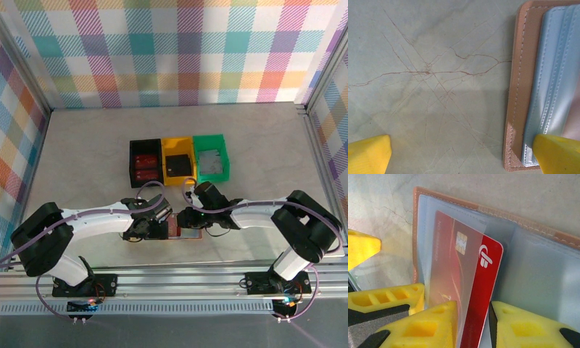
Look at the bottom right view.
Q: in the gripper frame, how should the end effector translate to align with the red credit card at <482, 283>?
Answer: Right 4 millimetres / up 17 millimetres
